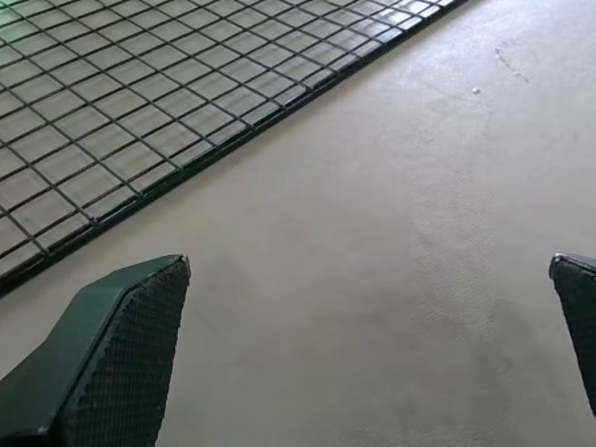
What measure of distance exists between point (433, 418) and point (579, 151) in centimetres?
9.6

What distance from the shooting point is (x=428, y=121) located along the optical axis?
158 millimetres

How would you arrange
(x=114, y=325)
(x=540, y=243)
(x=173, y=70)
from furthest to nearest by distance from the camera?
(x=173, y=70)
(x=540, y=243)
(x=114, y=325)

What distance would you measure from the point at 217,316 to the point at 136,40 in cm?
11.4

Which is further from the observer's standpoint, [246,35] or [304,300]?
[246,35]

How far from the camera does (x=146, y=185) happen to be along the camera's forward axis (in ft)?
0.45

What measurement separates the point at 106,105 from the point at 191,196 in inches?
1.85

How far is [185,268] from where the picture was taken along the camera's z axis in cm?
11.0

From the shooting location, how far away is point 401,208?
0.13 metres

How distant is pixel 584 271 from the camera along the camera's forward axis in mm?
89

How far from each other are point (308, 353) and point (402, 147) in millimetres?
71

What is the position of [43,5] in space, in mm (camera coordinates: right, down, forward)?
(-93, -80, 197)

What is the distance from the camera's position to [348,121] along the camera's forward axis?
15.6 cm

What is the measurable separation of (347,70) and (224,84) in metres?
0.04

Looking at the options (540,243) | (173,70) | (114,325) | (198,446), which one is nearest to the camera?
(114,325)

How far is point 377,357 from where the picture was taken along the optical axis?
107mm

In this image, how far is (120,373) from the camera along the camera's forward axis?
0.07 metres

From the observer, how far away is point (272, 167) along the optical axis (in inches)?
5.59

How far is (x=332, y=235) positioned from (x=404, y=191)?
0.03 meters

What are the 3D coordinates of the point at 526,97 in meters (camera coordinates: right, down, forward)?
(0.074, -0.041, 0.167)

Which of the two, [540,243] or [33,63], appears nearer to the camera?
[540,243]

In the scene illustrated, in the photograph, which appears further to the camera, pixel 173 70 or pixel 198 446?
pixel 173 70

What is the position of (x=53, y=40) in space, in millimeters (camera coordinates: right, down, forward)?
(-82, -62, 181)
